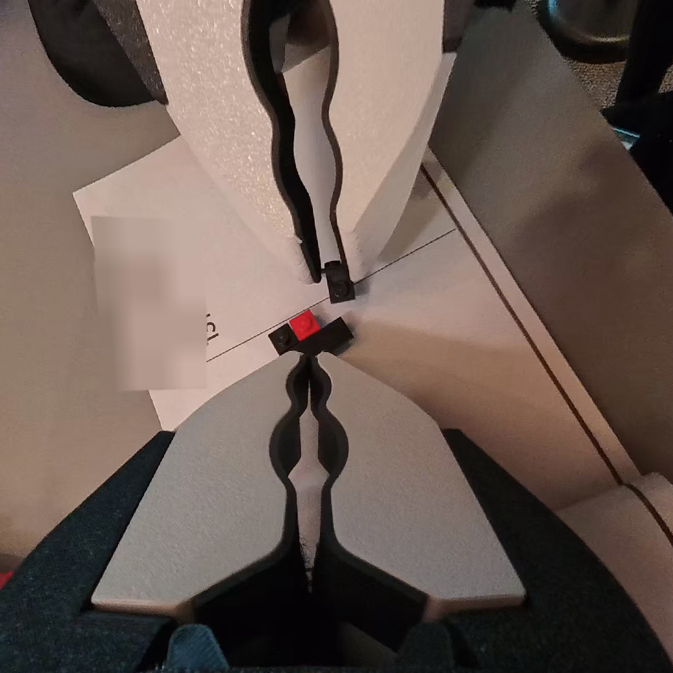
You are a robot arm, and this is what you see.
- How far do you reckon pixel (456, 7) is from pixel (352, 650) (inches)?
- 6.0 in.
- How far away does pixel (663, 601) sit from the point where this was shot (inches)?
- 4.1 in.
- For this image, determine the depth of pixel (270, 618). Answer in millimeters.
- 68 mm.
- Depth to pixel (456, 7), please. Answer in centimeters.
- 9.5 cm.
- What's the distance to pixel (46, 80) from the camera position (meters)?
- 0.212 m.
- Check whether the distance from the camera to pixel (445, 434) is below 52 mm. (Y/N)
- N.
